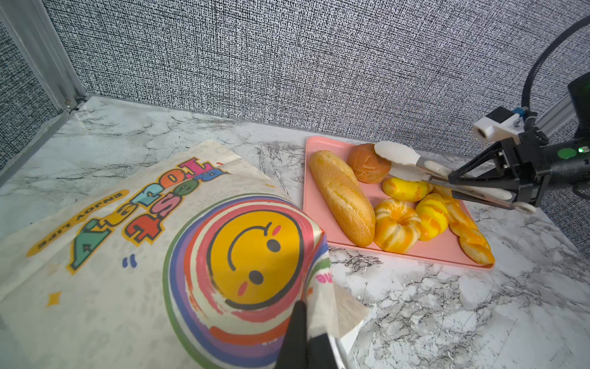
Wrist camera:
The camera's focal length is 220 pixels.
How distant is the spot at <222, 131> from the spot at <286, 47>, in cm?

21.1 cm

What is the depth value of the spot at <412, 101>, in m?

0.550 m

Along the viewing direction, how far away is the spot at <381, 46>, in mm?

461 mm

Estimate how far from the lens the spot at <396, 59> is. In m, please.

0.481 m

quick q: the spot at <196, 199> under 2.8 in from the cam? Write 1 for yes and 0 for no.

0

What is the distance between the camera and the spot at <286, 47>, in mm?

453 mm

